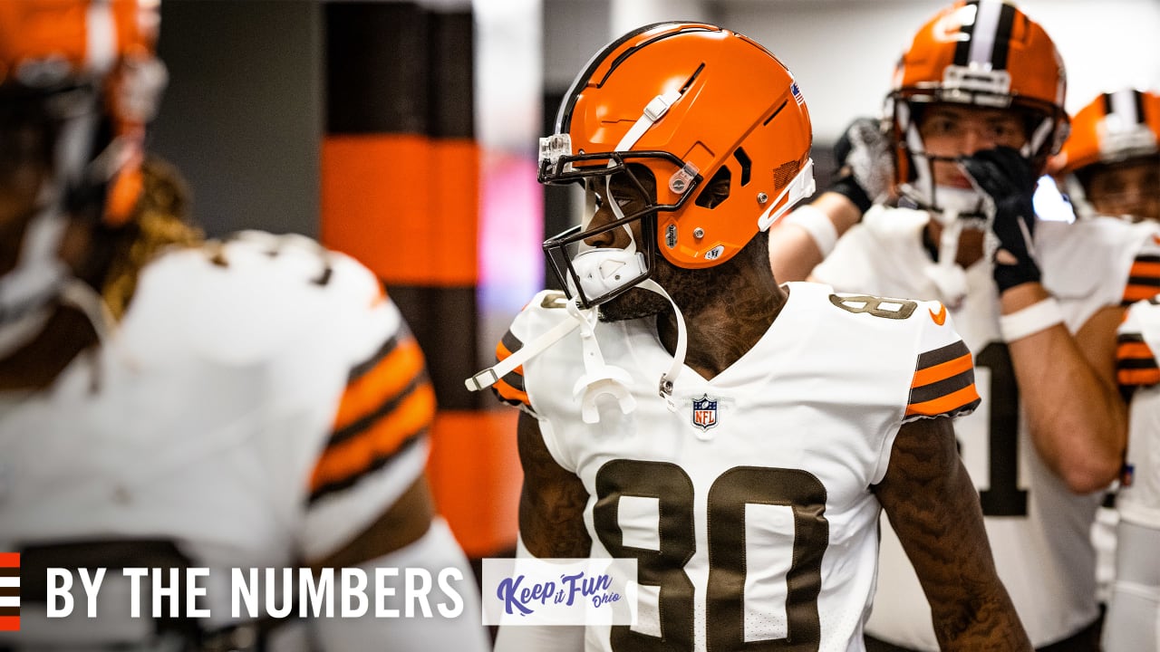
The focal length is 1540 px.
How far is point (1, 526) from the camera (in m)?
1.420
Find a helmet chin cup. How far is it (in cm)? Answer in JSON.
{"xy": [605, 273], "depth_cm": 160.2}
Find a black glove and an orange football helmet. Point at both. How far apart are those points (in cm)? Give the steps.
Black glove: at (1007, 211), depth ≈ 197.2 cm
Orange football helmet: at (681, 143), depth ≈ 161.0 cm
Offset across the image ≈ 44.5 cm
Depth offset = 197.2 - 161.0 = 36.2 cm
Distance = √(offset across the image² + depth offset²) = √(44.5² + 36.2²) = 57.4 cm
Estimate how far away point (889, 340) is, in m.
1.614
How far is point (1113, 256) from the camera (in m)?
2.058
